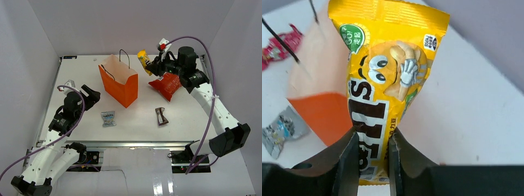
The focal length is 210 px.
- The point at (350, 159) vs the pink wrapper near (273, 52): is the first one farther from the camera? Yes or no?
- no
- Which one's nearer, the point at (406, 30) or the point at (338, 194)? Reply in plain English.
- The point at (338, 194) sits closer.
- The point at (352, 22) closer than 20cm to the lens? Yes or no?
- yes
